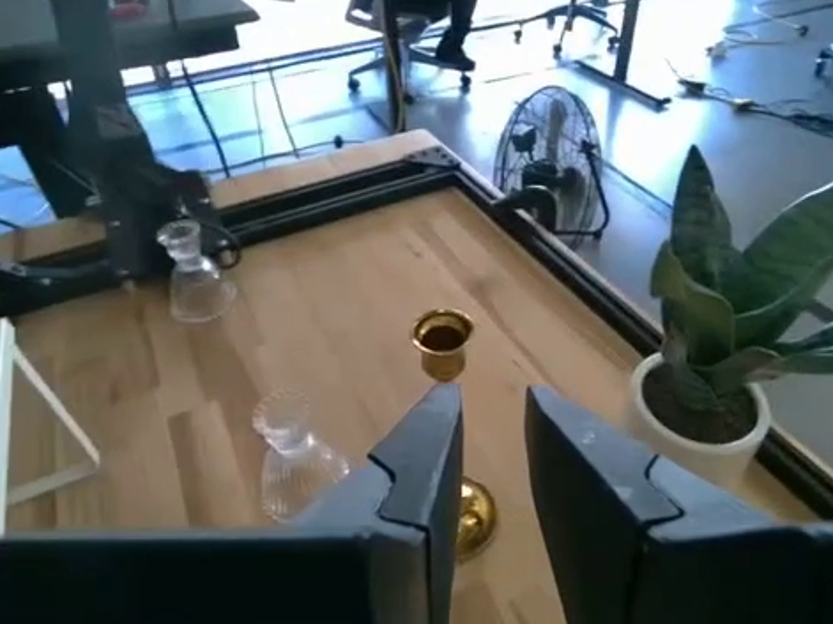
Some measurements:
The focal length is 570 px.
Tell me which way, left or right, the TCP should go for the tall gold holder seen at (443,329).
Answer: The tall gold holder? left.
how far do the fingers have to go forward to get to the tall gold holder
Answer: Still 185 millimetres.
